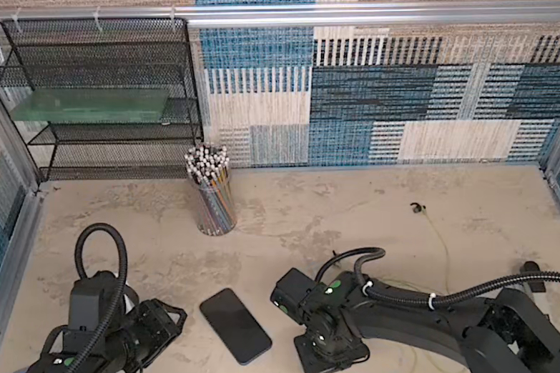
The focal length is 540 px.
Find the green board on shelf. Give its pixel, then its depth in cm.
(53, 106), 99.6 cm
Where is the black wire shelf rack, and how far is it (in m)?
(88, 97), 1.075 m
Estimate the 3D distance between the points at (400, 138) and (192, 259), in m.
0.537
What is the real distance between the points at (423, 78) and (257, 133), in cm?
36.6
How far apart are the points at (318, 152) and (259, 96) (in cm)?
20.5
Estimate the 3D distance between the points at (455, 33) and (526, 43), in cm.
14.4
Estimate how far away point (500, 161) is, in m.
1.276
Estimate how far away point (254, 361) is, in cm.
94.6
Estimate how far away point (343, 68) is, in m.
1.078
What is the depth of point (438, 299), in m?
0.589
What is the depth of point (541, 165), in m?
1.259
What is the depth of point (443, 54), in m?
1.062
